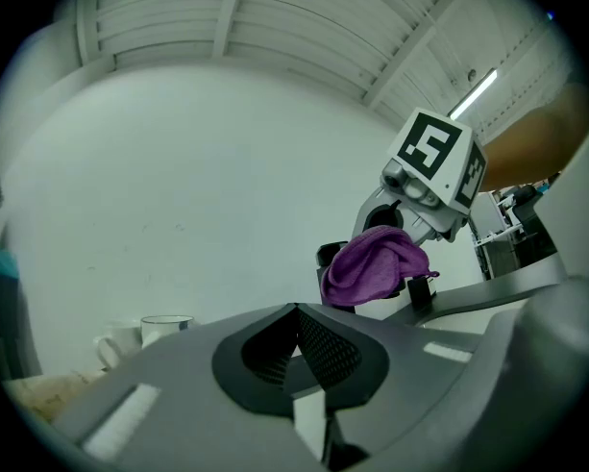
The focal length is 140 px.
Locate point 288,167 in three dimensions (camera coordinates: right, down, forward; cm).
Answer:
(-1.7, -19.5, 39.1)

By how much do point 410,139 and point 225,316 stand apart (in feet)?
1.149

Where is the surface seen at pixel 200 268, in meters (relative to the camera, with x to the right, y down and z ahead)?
(-0.163, 0.057, 0.223)

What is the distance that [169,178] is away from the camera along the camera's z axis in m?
0.258

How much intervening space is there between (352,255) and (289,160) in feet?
1.221

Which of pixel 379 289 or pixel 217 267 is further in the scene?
pixel 217 267

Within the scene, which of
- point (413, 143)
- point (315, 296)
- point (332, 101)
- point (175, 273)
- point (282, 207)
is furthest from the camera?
point (332, 101)

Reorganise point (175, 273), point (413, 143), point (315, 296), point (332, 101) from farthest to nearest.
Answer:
point (332, 101)
point (315, 296)
point (175, 273)
point (413, 143)

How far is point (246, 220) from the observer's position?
0.288 metres

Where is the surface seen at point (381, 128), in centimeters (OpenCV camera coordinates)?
(90.1, -111.8, 115.3)

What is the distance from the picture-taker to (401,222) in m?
0.144

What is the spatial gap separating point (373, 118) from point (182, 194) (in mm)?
1915

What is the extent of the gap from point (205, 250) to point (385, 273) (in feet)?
0.900

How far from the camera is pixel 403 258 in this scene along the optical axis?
0.397 feet

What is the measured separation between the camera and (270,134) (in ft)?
1.421

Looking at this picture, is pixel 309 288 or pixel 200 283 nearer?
pixel 200 283

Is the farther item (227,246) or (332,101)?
(332,101)

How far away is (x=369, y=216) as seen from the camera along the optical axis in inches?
7.03

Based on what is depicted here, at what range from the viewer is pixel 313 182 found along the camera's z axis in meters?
0.403

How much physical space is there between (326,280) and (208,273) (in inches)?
7.72

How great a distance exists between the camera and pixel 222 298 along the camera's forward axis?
21.9cm

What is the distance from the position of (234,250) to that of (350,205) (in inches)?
13.65

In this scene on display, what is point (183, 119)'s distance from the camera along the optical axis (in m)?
0.333
